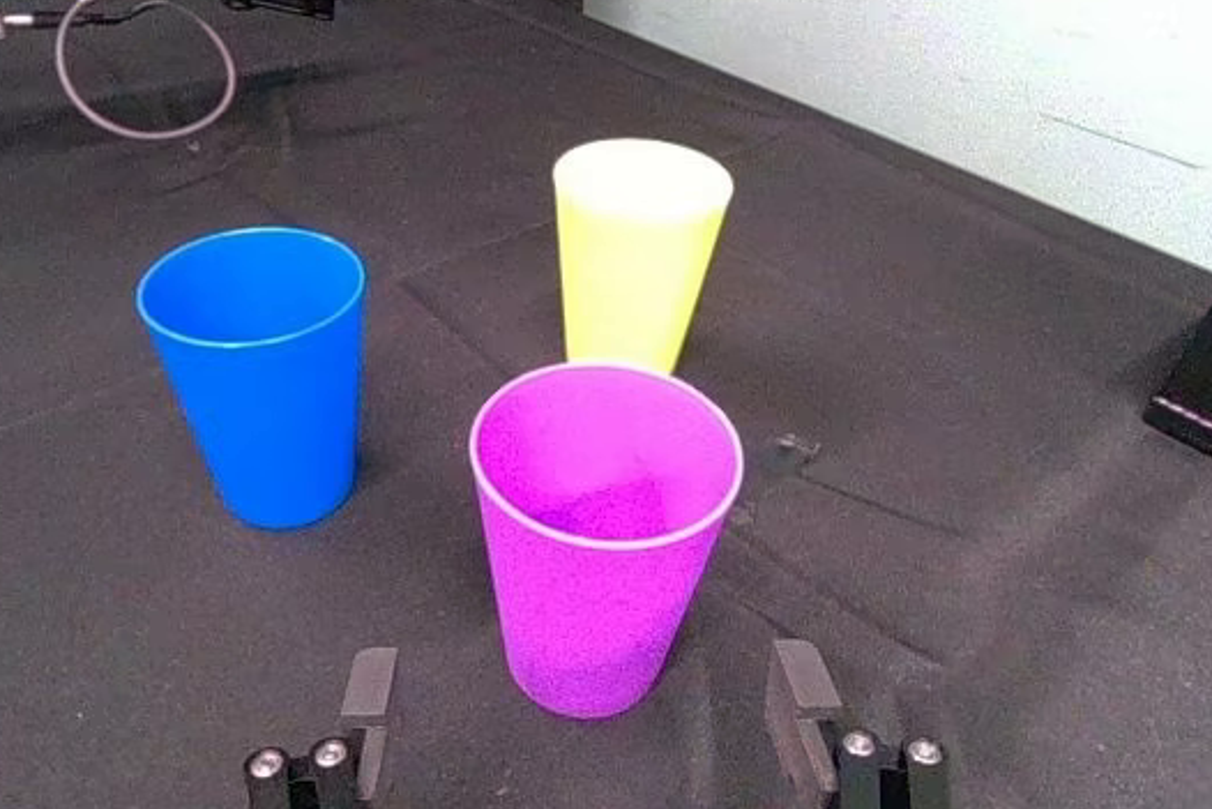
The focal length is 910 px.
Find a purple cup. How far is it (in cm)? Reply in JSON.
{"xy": [607, 469], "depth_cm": 25.3}
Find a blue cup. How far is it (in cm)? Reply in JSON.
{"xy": [254, 312], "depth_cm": 29.9}
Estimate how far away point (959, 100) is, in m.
0.780
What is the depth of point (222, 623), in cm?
26.7
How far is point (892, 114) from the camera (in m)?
0.838
